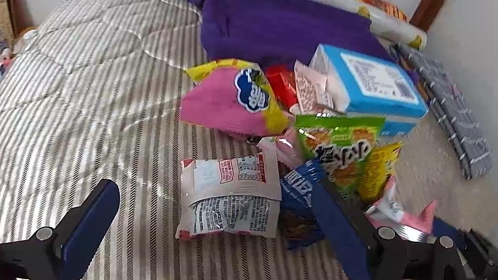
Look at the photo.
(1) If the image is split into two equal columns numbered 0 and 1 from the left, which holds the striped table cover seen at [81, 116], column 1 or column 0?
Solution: column 0
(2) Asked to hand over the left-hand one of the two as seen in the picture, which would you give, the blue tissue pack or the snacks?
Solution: the snacks
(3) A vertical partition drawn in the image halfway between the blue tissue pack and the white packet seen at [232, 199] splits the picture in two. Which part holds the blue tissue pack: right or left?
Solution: right
